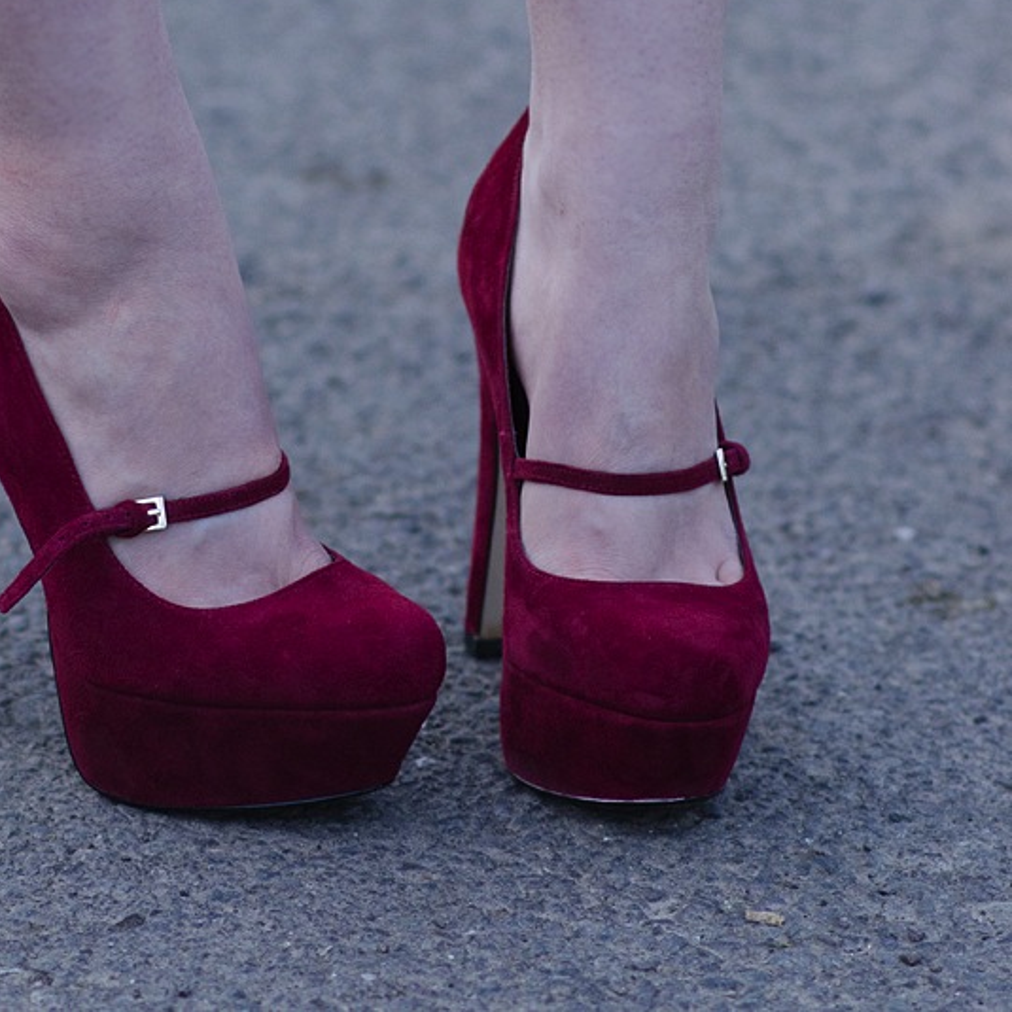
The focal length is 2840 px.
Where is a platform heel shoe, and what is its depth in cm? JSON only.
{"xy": [596, 636], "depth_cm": 99.8}
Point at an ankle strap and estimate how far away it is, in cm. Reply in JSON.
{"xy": [139, 523], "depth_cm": 101.0}
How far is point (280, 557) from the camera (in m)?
1.028
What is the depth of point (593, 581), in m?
1.020
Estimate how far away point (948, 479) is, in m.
1.332
